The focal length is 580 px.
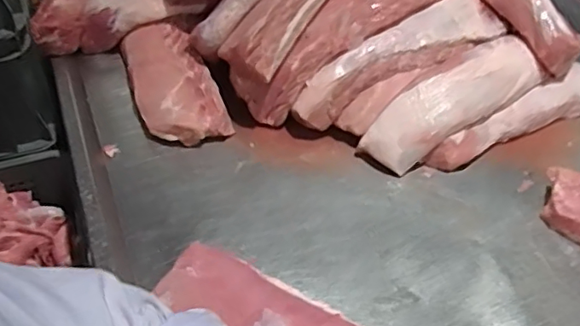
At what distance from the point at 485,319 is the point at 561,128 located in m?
0.441

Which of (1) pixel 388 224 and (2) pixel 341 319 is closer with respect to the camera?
(2) pixel 341 319

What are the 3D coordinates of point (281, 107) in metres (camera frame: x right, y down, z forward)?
(-0.014, -0.095, 0.993)

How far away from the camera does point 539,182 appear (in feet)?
3.215

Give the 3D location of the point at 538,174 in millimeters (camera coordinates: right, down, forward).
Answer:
(423, 20, 994)

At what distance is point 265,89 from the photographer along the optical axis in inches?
38.33

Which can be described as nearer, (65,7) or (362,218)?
(362,218)

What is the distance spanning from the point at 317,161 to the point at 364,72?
0.554ft

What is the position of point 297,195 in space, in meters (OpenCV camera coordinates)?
(0.011, 0.051, 0.917)

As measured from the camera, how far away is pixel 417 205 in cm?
91.9

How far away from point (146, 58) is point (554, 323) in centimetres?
78.5

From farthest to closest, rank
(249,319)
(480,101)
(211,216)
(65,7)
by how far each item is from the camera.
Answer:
(65,7) > (480,101) > (211,216) > (249,319)

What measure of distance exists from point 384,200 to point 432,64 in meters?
0.253

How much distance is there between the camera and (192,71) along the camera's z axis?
1.013 metres

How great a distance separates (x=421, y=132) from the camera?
0.935m

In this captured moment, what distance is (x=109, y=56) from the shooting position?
1.082 m

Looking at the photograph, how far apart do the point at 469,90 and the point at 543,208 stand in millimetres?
224

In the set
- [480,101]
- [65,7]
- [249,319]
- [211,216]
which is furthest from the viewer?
[65,7]

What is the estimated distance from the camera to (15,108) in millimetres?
962

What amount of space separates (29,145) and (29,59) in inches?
7.05

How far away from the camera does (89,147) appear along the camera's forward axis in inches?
38.04

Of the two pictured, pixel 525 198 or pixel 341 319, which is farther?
pixel 525 198

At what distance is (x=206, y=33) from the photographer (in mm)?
983
